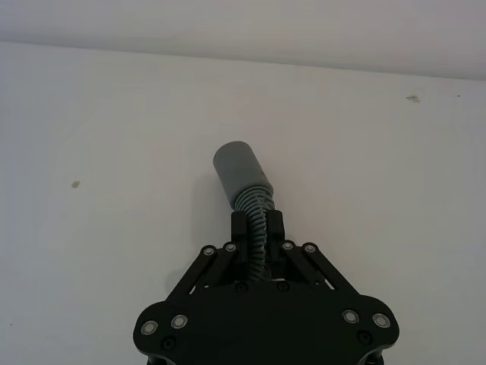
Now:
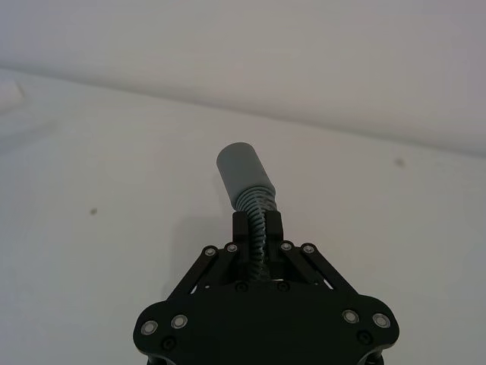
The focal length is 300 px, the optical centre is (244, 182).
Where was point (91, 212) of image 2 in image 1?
[73, 185]
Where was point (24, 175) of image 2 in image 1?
out of view
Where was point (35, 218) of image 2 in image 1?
[15, 198]
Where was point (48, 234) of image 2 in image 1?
[30, 213]
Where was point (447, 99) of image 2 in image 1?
[469, 14]
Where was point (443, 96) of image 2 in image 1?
[464, 10]
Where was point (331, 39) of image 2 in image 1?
out of view
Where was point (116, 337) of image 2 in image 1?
[110, 313]
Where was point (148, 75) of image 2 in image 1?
[122, 29]
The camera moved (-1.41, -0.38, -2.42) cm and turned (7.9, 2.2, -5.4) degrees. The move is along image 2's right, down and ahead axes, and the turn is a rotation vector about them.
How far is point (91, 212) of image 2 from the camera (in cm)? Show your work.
Same point in image 1: (73, 185)
Lens distortion: small
Corrected for the turn = (73, 185) rotated by (-7.9, -2.2, 5.4) degrees = (55, 210)
Parallax in x = 55 - 91 = -36 px
Pixels from centre = 55 - 244 = -189 px
Depth = (focal length · move right - pixels from centre · move ahead) / parallax = (300 · (-1.41) - (-189) · (-2.42)) / (-36) = (-423 - 457.38) / (-36) = -880.38 / (-36) = 24.5 cm
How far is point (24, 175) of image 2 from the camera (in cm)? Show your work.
Same point in image 1: out of view, so can't triangulate
Estimated depth ≈ 26.2 cm
